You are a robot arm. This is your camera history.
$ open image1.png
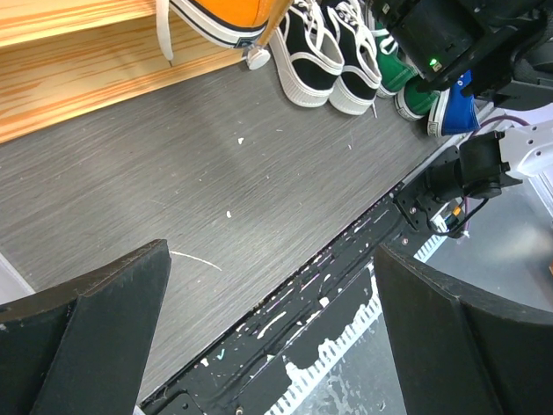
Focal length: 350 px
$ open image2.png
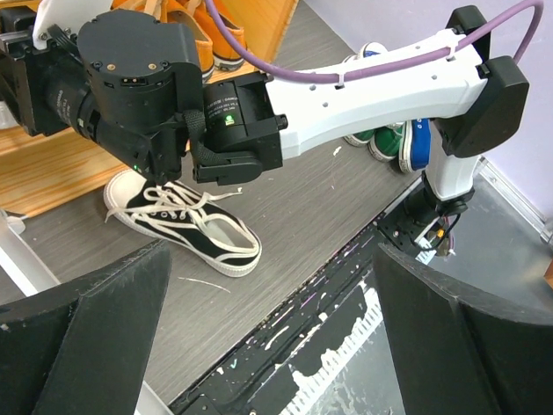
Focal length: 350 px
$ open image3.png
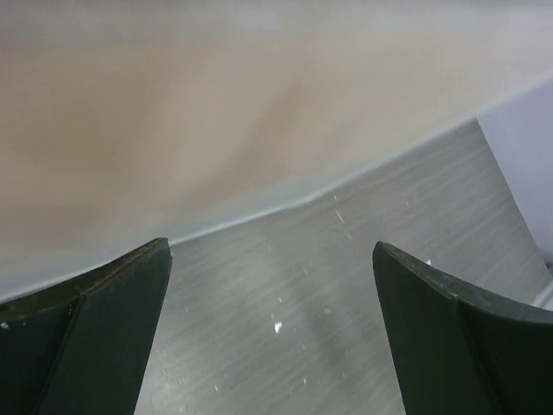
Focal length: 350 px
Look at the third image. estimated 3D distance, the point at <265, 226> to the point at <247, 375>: 15.1 cm
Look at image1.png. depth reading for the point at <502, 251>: 65.4 cm
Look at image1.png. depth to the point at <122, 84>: 41.6 cm
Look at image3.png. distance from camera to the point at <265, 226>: 38.0 cm
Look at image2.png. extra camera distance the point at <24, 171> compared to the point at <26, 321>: 42.6 cm
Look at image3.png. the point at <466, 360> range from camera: 8.0 cm
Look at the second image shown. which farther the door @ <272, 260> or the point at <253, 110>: The door @ <272, 260>
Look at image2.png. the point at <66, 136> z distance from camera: 52.6 cm
